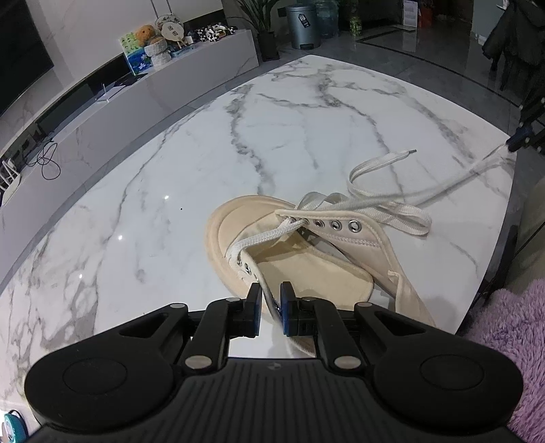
depth of the cream canvas shoe at (292, 258) (cm): 21.9
3D dist the point at (340, 89) to the grey bin at (302, 25) (cm): 174.4
estimated 3D distance, the grey sideboard at (136, 95) to the cream canvas shoe at (292, 258) (cm): 144.7
line length the point at (422, 61) to the white marble table at (170, 190) (cm): 213.5
